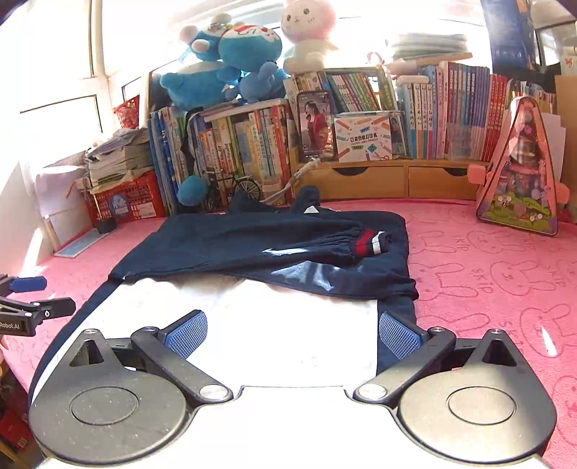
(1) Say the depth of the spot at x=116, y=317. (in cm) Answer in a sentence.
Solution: The distance between the camera and the spot at x=116, y=317 comes out to 29.8 centimeters.
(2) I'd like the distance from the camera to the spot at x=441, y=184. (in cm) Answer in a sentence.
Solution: From the viewpoint of this photo, the spot at x=441, y=184 is 52.3 centimeters away.
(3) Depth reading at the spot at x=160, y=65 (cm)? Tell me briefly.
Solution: The spot at x=160, y=65 sits 70.4 centimeters from the camera.
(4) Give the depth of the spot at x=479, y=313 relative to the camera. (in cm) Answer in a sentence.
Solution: The camera is separated from the spot at x=479, y=313 by 25.2 centimeters.
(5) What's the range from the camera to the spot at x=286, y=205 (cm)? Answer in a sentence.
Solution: Seen from the camera, the spot at x=286, y=205 lies at a depth of 62.6 centimeters.
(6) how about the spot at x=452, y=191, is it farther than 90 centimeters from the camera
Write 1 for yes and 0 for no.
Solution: 0
